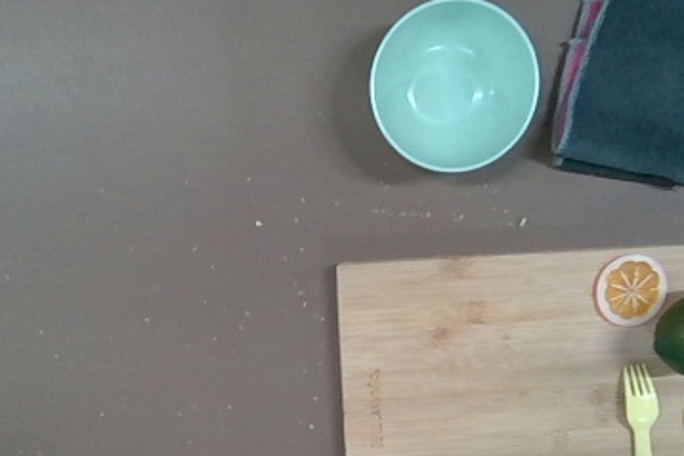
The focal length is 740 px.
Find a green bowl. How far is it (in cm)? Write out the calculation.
Location: (457, 71)
Edge pixels: (393, 146), (516, 23)
Size in the image = sqrt((516 - 393)**2 + (146 - 23)**2) = 174 px
Real size ~ 11.8 cm
Distance from the camera = focal length * real size / size in the image = 740 * 11.8 / 174 = 50.2 cm
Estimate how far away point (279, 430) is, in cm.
62.6
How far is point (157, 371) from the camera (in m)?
0.617
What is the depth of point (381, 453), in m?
0.615
